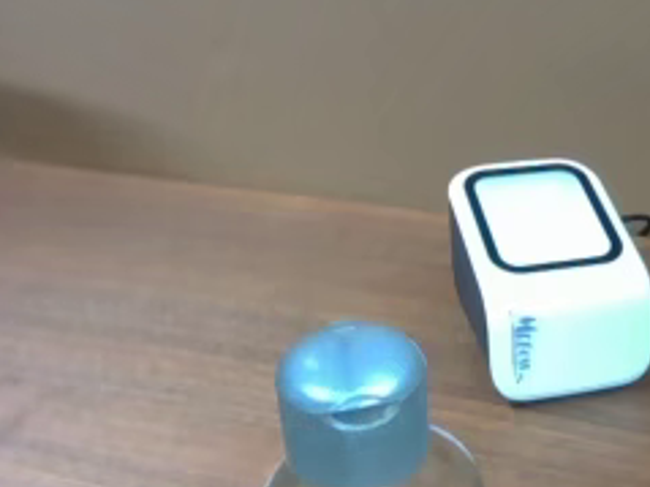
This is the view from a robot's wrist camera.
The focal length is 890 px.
The distance between the camera and the spot at (490,278) comes out to 43.5 cm.
When the spot at (553,458) and the spot at (373,118) are compared by distance to the camera, the closer is the spot at (553,458).
In this image, the depth of the spot at (558,284) is roughly 42.7 cm.
